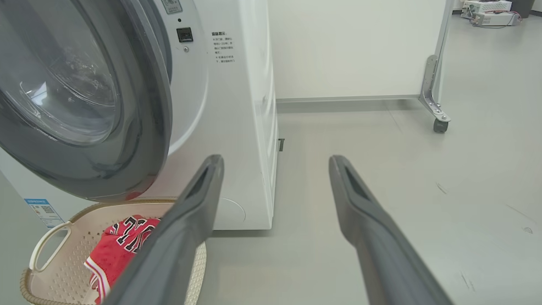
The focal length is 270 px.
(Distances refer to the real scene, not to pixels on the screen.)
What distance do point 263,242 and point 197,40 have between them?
1.464 ft

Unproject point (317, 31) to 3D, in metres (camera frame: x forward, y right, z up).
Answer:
(0.900, 0.156, 0.412)

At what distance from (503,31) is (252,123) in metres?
2.45

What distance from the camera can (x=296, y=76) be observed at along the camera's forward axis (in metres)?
1.01

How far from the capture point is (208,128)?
456 millimetres

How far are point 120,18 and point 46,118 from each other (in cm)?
34.6

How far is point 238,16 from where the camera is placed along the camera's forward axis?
351 mm

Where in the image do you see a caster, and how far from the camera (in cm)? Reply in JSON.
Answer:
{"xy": [438, 124], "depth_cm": 92.1}

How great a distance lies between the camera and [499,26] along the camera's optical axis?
2.05m

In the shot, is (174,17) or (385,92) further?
(385,92)

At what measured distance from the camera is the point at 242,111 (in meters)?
0.43

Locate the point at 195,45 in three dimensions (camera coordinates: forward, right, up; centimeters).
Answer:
(38.9, -11.2, 15.9)

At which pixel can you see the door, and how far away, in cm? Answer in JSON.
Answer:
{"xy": [144, 122], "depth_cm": 31.3}

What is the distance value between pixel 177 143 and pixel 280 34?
2.019 ft

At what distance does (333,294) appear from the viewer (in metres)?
0.52

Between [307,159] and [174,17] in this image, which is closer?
[174,17]

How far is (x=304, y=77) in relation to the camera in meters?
1.01

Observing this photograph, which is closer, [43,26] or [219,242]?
[43,26]

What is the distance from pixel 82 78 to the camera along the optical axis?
0.47m
